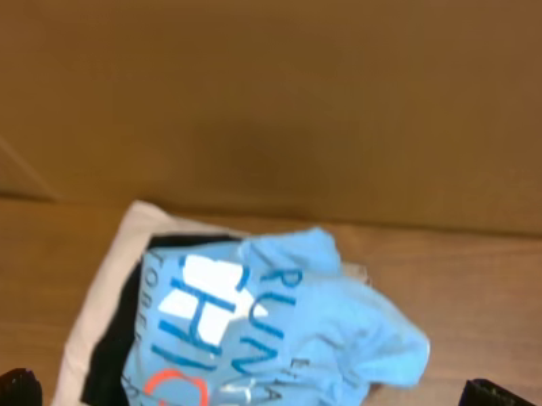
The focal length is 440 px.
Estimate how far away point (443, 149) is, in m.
0.38
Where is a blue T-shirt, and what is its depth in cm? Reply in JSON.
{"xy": [270, 337], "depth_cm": 33.1}
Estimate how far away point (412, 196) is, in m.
0.45
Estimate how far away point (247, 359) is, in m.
0.34
